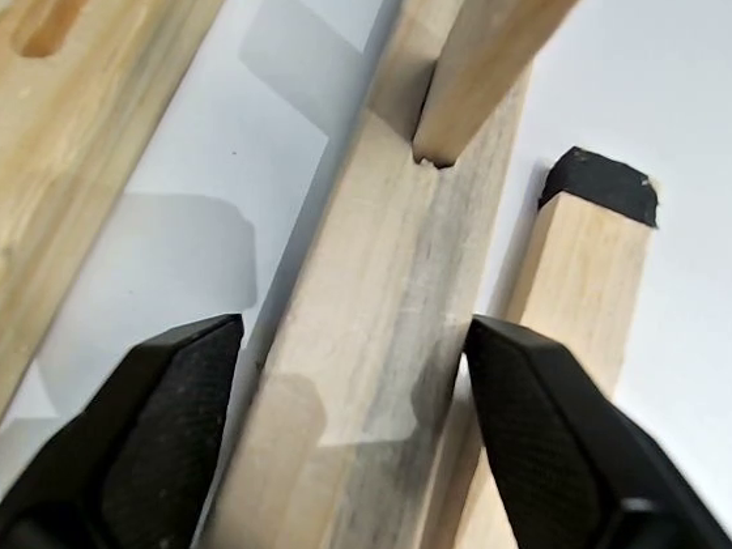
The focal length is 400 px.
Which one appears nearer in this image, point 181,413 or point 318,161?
point 181,413

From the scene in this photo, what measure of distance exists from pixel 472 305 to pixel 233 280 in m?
0.069

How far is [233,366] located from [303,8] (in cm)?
13.5

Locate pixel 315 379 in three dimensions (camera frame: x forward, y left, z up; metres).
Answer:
(0.087, 0.011, -0.024)

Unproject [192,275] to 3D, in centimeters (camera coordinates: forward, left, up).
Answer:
(11.7, 5.1, 0.0)

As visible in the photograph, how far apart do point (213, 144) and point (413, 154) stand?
0.221 feet

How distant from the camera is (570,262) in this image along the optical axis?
4.57 inches

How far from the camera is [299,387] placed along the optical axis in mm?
86

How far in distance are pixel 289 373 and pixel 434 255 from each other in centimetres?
4.6

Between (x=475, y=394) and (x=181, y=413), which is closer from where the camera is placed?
(x=181, y=413)

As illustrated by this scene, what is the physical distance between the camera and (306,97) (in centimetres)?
14.2

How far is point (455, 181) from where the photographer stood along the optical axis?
10.7 centimetres

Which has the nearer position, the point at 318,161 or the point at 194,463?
the point at 194,463

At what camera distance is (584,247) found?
117mm

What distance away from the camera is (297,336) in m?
0.089

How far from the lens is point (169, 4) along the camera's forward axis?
12.4 cm

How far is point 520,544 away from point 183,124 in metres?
0.144

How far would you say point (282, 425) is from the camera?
3.25 inches

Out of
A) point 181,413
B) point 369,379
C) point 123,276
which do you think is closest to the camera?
point 181,413

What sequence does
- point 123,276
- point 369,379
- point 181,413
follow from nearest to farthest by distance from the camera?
point 181,413
point 369,379
point 123,276

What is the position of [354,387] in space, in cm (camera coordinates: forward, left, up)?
(8.8, 0.3, -2.6)

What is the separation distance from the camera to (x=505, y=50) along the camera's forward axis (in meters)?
0.069

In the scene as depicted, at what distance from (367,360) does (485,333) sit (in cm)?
2.7
